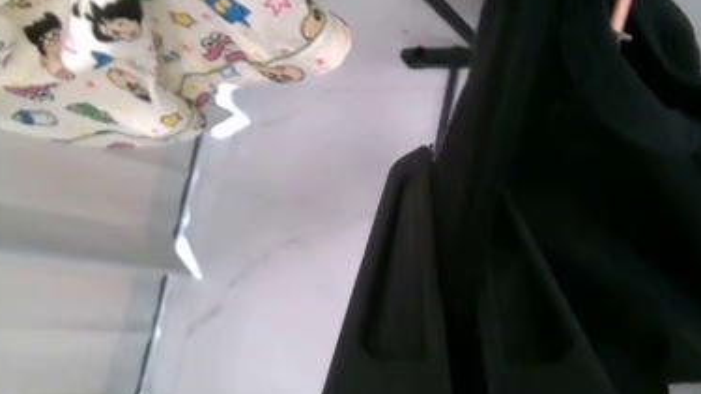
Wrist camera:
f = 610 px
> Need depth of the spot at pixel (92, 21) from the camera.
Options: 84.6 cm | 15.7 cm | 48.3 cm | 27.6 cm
48.3 cm
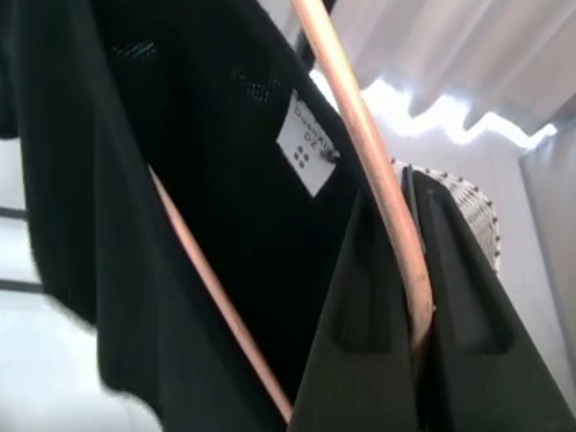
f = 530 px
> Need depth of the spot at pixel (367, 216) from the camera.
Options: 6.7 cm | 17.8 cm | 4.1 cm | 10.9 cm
10.9 cm
